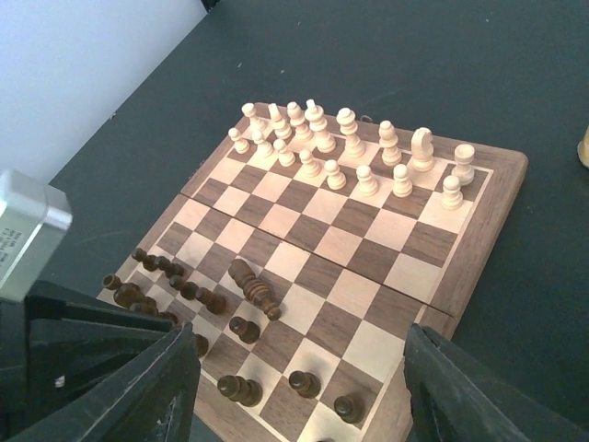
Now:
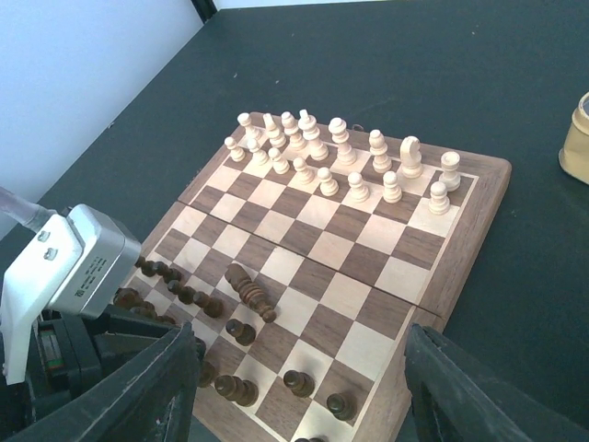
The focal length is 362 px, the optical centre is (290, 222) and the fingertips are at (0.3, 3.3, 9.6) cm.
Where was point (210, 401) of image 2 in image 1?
[212, 400]
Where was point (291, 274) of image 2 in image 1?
[297, 270]
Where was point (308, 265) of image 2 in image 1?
[314, 261]
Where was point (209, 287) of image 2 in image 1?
[212, 283]
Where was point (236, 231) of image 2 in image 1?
[239, 225]
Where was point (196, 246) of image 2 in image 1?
[199, 240]
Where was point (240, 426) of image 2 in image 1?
[244, 427]
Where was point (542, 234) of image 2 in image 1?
[559, 231]
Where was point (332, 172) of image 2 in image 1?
[340, 165]
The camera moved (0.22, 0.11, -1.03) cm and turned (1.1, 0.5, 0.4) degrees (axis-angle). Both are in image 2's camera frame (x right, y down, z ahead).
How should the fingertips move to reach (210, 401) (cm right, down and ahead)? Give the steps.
Match in image 1: (212, 400)
Lens distortion: small
Corrected for the turn = (212, 400) rotated by (-1.1, -0.5, -0.4) degrees = (209, 410)
Parallax in y = 410 - 401 = 9 px, too small to triangulate
Depth by eye ≈ 26.1 cm
Right of the camera ≈ -5.9 cm
Down from the camera ≈ 13.0 cm
Offset = (right, down, depth) - fingertips = (-5.9, 13.0, 26.1) - (0.3, 3.3, 9.6) = (-6.2, 9.7, 16.5) cm
Is that point where the fingertips would close? no
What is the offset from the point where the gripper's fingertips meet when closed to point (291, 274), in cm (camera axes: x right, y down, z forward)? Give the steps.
Match in image 1: (297, 270)
Lens distortion: small
Corrected for the turn = (297, 270) rotated by (-1.1, -0.5, -0.4) degrees = (294, 277)
Parallax in x = 294 - 291 = 3 px, too small to triangulate
Depth by eye ≈ 29.5 cm
Right of the camera = (x - centre x) · depth / focal length = (291 - 290) · 29.5 / 362 = 0.1 cm
Down from the camera = (y - centre y) · depth / focal length = (274 - 222) · 29.5 / 362 = 4.2 cm
Offset = (right, down, depth) - fingertips = (0.1, 4.2, 29.5) - (0.3, 3.3, 9.6) = (-0.2, 0.9, 19.9) cm
Is that point where the fingertips would close? no
